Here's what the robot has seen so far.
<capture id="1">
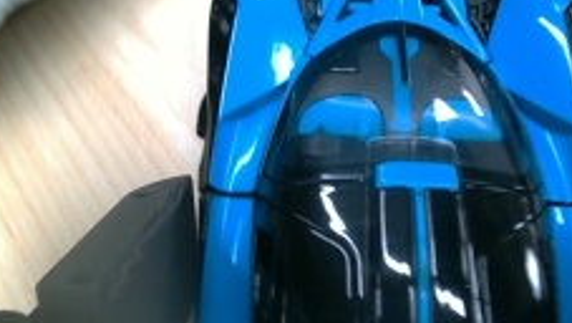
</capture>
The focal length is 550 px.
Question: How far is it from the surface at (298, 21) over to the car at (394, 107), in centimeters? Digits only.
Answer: 2.0

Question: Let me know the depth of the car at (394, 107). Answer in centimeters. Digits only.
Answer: 7.9

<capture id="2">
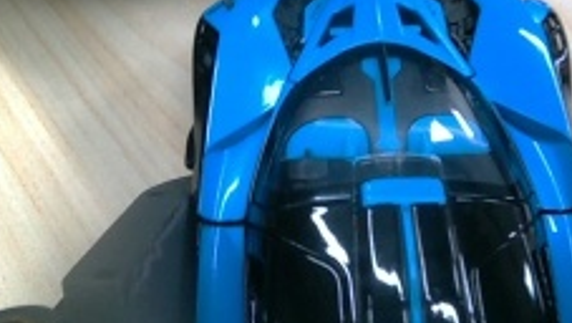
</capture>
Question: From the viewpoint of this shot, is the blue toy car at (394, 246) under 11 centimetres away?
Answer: Yes.

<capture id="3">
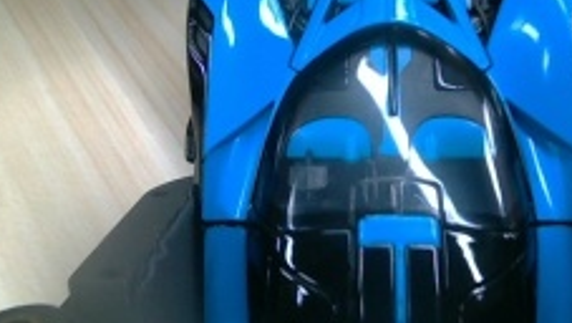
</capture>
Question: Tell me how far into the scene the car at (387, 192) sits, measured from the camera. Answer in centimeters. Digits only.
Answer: 7.3

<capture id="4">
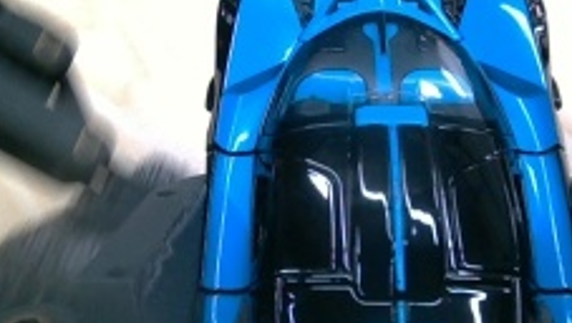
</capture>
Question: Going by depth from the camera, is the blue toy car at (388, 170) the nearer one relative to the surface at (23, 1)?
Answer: Yes.

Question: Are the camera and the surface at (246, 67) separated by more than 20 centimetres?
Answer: No.

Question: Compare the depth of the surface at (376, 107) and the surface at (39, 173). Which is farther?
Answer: surface at (39, 173)

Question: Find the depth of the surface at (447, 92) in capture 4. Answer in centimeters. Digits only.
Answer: 8.8

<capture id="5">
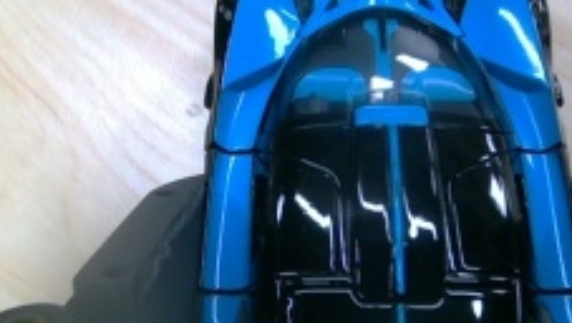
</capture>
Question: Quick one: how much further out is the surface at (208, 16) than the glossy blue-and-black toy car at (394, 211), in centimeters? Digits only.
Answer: 6.9

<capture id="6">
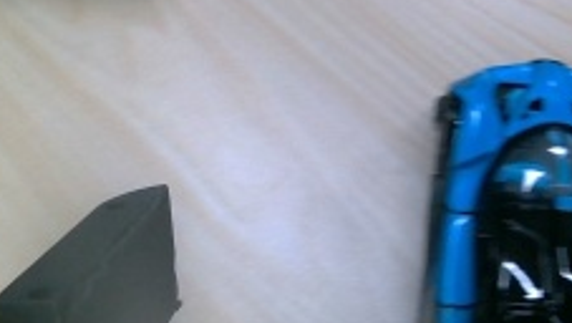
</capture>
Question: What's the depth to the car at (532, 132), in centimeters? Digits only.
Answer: 14.7

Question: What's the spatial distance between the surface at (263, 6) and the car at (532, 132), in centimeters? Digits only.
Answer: 11.6

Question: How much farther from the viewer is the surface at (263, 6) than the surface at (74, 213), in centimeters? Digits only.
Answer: 3.8

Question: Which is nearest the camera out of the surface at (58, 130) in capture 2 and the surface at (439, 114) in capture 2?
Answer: surface at (439, 114) in capture 2

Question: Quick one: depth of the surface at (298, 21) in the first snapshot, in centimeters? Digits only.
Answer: 8.4

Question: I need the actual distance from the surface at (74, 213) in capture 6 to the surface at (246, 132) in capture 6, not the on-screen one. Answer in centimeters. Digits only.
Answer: 6.0

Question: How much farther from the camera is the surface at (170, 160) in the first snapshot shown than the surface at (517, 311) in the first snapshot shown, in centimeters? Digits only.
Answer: 4.3

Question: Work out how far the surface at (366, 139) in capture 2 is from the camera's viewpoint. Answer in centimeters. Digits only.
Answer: 7.8

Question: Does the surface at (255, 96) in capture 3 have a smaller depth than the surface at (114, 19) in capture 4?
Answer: Yes.

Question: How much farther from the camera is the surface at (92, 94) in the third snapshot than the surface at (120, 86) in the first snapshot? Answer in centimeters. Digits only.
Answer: 3.1

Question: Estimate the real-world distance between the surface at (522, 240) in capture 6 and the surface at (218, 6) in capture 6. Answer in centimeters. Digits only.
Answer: 14.9

